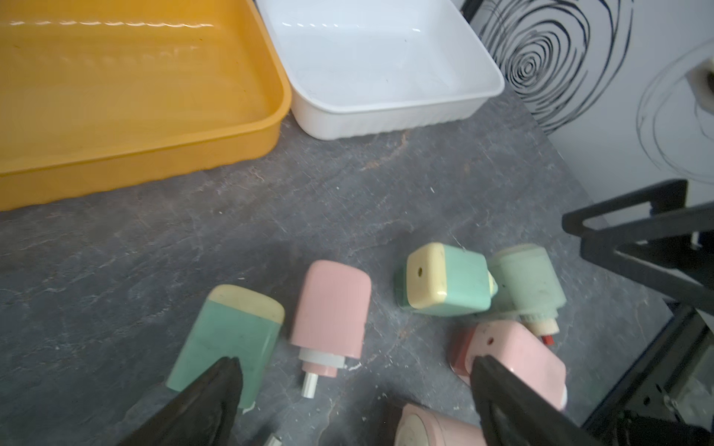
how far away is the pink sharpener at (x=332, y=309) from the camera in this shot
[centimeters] I'd estimate 18.8 cm.
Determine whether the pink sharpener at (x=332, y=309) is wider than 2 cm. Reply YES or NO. YES.
